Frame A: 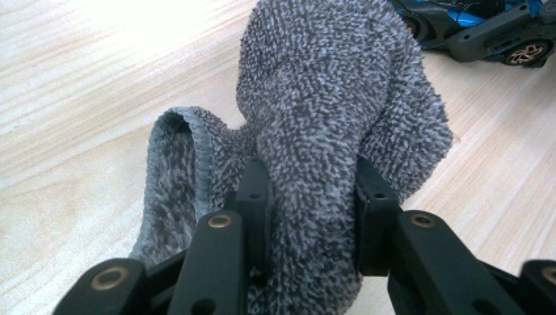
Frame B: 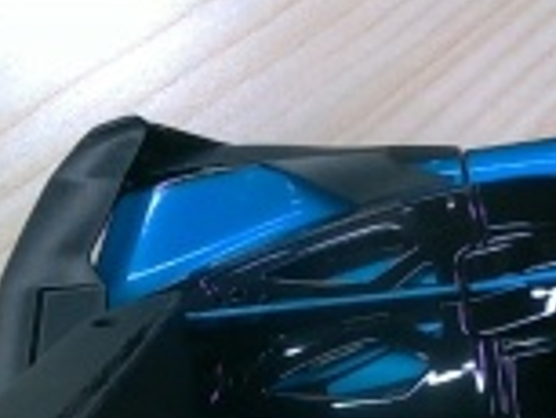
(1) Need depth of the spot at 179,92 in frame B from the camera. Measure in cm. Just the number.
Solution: 17.3
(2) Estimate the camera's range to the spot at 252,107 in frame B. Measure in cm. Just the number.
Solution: 16.8
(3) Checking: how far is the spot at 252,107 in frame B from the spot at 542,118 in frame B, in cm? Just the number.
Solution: 5.9
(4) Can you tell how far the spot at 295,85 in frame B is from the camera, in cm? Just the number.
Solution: 16.9
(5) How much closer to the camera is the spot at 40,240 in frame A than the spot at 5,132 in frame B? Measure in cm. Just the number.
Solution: 5.8
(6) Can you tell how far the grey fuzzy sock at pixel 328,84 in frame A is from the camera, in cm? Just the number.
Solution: 8.1
